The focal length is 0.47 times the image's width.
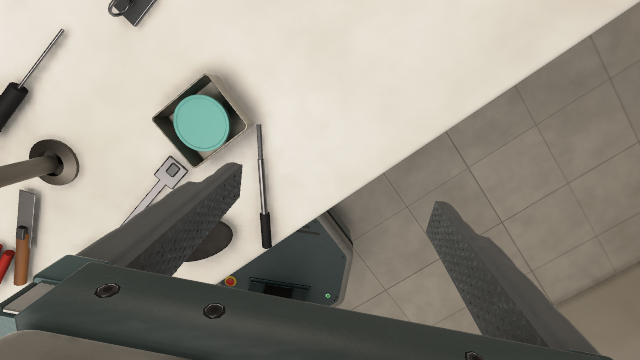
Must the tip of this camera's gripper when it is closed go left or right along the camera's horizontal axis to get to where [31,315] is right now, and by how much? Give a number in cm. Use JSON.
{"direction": "left", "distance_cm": 6.6}

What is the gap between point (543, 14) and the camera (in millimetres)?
561

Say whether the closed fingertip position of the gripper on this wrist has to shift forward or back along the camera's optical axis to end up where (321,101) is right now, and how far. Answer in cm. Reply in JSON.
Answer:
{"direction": "forward", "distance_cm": 40.5}

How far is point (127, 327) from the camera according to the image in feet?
0.198

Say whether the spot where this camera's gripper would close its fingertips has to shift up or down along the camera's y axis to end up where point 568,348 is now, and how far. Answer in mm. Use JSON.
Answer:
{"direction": "down", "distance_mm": 37}

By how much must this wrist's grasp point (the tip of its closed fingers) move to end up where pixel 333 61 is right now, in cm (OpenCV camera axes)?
(1.5, -23.9, 38.4)

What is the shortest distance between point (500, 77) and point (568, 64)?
96.7 centimetres

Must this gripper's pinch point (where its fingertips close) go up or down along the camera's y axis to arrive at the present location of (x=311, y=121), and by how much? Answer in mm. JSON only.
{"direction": "up", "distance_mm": 131}

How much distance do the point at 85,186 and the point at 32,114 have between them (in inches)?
6.79

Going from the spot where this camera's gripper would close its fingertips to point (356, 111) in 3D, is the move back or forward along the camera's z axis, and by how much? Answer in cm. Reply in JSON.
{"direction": "forward", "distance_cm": 40.8}

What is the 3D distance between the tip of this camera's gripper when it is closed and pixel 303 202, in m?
0.468

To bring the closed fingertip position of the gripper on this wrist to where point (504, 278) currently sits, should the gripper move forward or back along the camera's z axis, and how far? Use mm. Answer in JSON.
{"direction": "back", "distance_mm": 84}

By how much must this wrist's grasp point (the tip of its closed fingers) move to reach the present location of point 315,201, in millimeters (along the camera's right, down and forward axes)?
(-20, 34, 463)

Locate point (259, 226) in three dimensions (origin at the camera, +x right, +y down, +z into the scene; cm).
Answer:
(-13.5, 10.4, 69.1)

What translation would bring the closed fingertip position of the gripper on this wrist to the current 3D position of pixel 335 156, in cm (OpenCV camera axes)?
(2.2, -6.1, 43.5)

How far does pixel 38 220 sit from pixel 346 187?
69.9 centimetres

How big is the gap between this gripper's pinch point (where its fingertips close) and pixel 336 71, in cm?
44.8

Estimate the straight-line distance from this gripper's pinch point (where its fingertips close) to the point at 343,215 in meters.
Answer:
1.258

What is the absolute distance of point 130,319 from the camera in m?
0.062

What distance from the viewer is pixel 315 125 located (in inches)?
24.63
